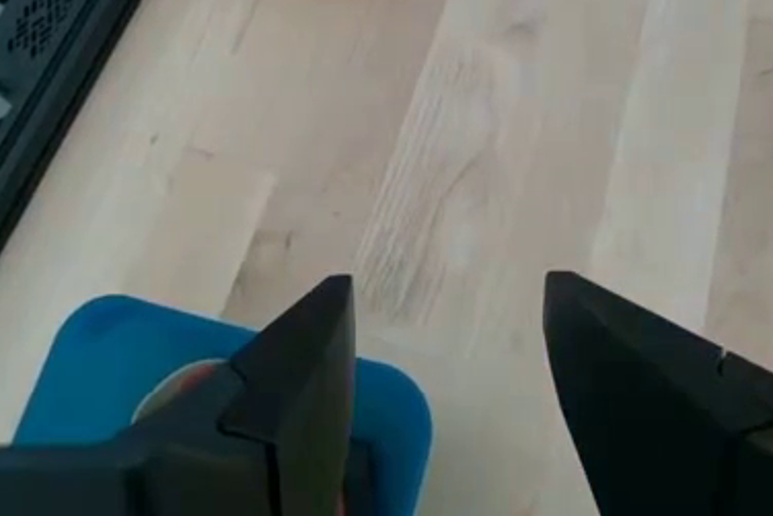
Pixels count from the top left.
[request] What left-right and up-down translation of the end effector aligns it with the bin at pixel 91,387, leaving depth alone, in mm? A rough figure will do.
[reply] left 111mm and down 89mm
[request] What's the along-axis gap between the gripper tips and the bin at pixel 91,387, in mm? A rough figure will do.
[reply] 92mm
